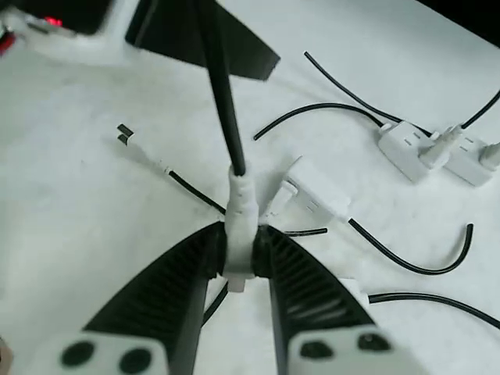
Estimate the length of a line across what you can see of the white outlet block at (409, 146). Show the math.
True size ~ 3.3 cm
Opposite edges: (394, 164), (422, 132)
Size in the image = sqrt((422 - 394)**2 + (164 - 132)**2) = 43 px
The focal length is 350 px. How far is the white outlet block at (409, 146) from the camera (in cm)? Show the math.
Distance from the camera = focal length * true size / size in the image = 350 * 3.3 / 43 = 26.9 cm
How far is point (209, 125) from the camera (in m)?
0.30
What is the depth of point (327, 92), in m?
0.33
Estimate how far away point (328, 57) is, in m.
0.35
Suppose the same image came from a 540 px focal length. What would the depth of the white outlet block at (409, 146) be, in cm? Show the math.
Distance from the camera = focal length * true size / size in the image = 540 * 3.3 / 43 = 41.4 cm
